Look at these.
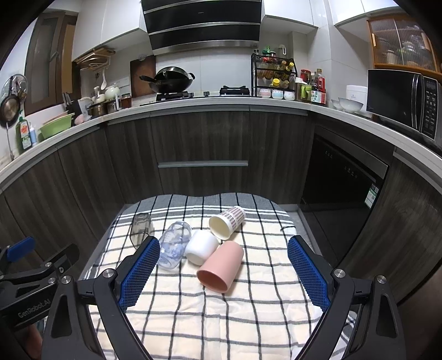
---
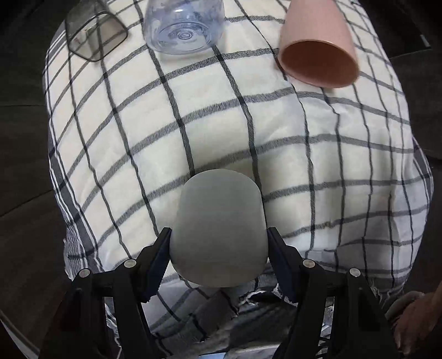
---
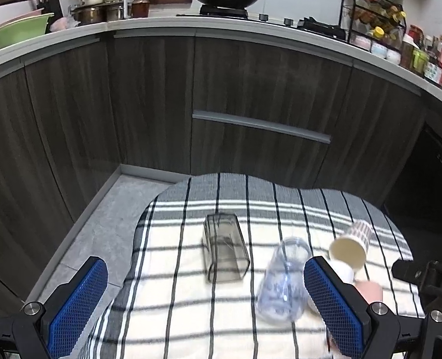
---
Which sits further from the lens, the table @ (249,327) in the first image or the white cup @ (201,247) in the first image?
The white cup is further.
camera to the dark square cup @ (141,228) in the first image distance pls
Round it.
The depth is 41 centimeters.
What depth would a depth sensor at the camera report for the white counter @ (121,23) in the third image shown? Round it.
That's 74 centimeters.
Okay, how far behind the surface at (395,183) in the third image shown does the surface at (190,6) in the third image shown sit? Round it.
About 20 centimeters further away.
